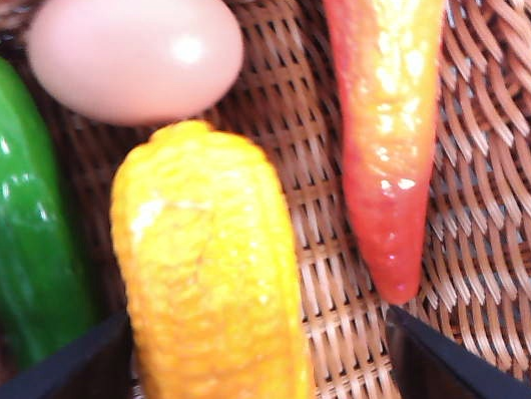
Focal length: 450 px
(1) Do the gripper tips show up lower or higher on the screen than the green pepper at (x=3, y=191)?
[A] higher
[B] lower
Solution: B
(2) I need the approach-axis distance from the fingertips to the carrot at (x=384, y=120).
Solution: 2.4 centimeters
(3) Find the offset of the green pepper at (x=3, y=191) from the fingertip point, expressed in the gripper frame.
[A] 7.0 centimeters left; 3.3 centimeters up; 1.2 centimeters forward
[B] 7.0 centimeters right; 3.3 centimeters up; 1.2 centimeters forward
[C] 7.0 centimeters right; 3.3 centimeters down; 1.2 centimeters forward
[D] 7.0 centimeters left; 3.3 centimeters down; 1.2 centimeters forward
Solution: A
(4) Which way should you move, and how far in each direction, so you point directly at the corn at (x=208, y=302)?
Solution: 1.3 centimeters left; 1.3 centimeters up
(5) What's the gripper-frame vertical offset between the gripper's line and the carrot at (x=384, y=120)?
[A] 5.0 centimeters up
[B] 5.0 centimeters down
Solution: A
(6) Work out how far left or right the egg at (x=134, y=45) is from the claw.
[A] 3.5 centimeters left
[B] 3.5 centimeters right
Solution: A
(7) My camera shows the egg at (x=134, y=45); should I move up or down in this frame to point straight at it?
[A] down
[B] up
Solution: B
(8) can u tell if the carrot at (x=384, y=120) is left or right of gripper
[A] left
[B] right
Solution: B
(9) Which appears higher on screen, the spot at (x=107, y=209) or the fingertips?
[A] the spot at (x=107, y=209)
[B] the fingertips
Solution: A
